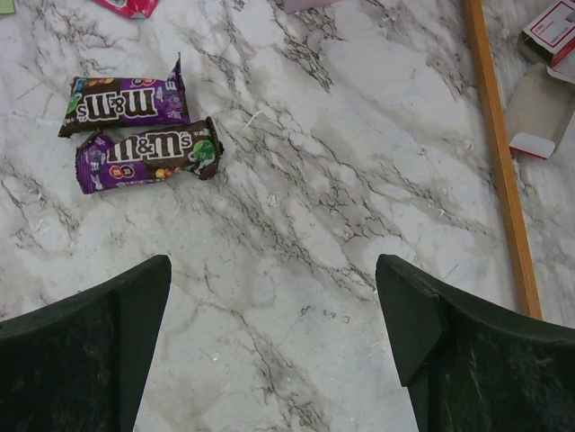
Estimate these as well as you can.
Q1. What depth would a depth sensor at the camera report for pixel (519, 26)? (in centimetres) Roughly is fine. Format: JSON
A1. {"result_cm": 35}

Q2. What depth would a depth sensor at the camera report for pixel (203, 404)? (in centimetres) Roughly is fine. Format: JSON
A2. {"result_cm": 29}

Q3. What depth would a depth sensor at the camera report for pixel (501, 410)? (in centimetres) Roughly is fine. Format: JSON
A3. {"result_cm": 7}

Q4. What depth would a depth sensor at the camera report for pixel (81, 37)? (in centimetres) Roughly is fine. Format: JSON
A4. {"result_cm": 34}

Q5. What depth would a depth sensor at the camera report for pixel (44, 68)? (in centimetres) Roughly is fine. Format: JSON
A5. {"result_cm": 34}

